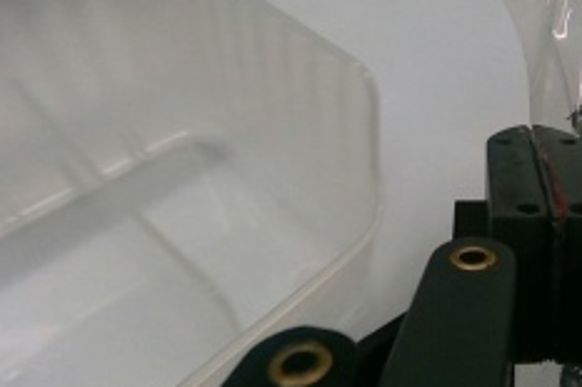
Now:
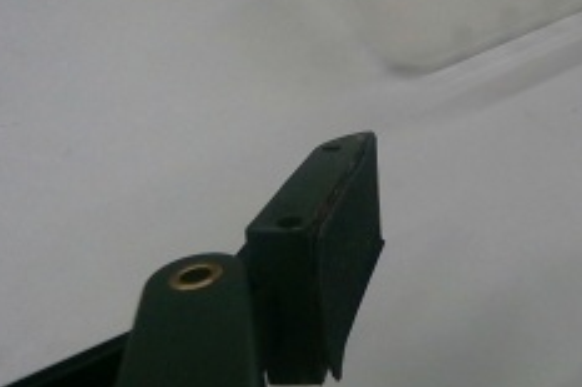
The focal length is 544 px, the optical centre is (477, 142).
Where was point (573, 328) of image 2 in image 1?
out of view
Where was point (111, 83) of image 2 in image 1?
out of view
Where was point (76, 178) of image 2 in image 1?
out of view
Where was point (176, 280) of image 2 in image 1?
on the gripper
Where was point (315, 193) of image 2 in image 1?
on the gripper
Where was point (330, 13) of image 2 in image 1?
out of view
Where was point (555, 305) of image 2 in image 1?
out of view
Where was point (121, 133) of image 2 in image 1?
out of view
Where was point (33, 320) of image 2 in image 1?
out of view
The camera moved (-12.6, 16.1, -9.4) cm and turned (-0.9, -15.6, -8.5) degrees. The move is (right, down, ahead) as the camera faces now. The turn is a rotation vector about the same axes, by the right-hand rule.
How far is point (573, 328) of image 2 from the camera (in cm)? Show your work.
Match in image 1: out of view, so can't triangulate
Depth by eye ≈ 16.7 cm
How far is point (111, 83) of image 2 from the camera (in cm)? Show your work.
Match in image 1: out of view, so can't triangulate
Depth by eye ≈ 23.6 cm
